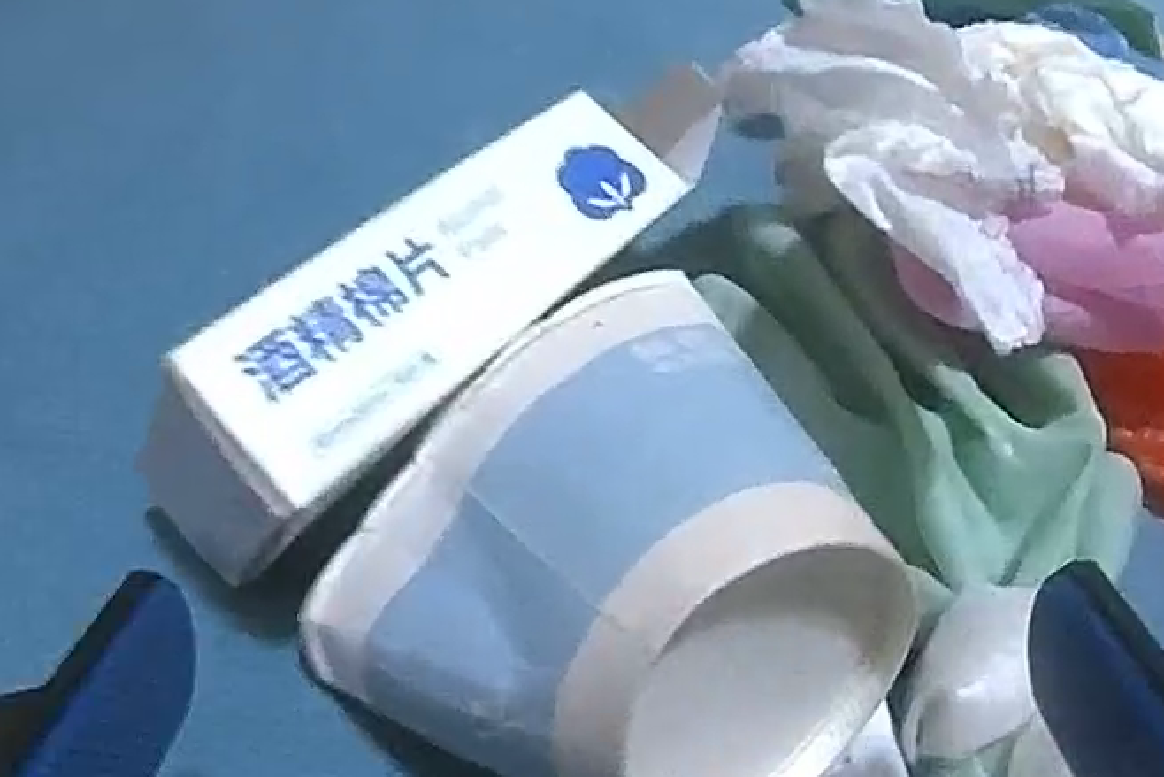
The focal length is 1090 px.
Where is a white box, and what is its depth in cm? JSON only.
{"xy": [280, 402], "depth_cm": 15.3}
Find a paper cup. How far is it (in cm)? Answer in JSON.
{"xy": [614, 584], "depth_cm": 12.2}
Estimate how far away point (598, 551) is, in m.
0.128
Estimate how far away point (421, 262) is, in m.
0.177
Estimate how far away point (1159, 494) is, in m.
0.194
